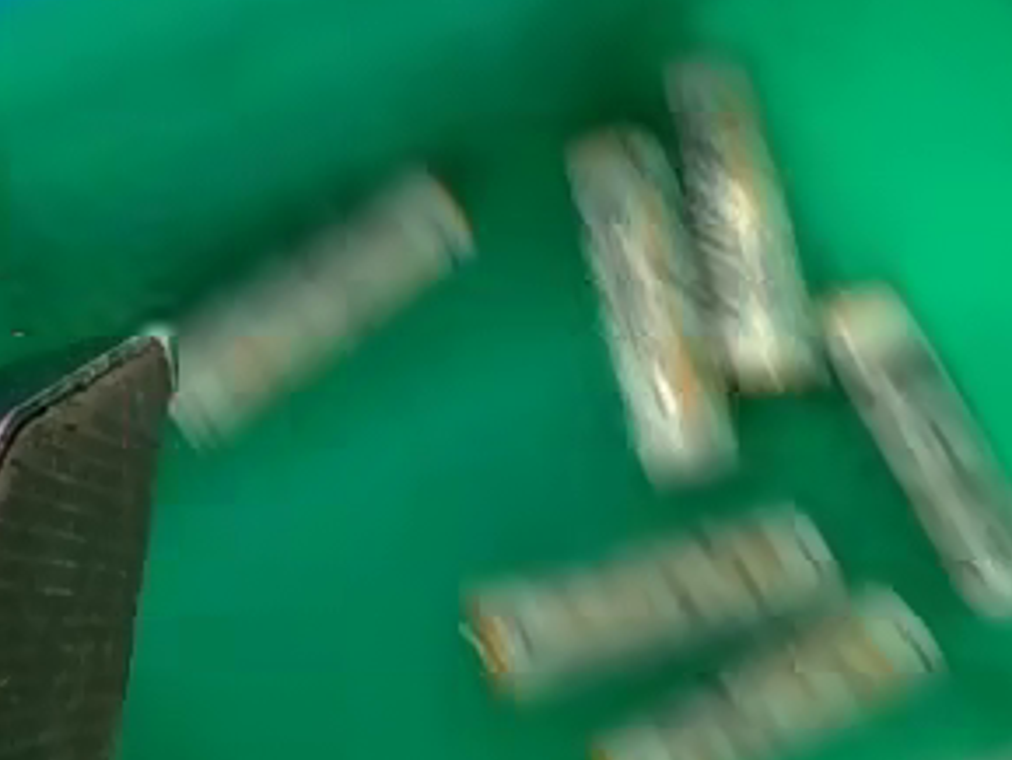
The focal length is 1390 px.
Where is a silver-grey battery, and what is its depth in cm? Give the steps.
Location: (285, 323)
Endpoints: (279, 259), (343, 350)
Size in pixels = √((343 - 279)² + (350 - 259)²) = 111 px
True size ≈ 1.6 cm
Depth = focal length × true size / size in pixels = 1390 × 1.6 / 111 = 20.0 cm
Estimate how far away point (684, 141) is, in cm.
20.7
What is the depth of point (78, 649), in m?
0.079
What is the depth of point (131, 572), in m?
0.091
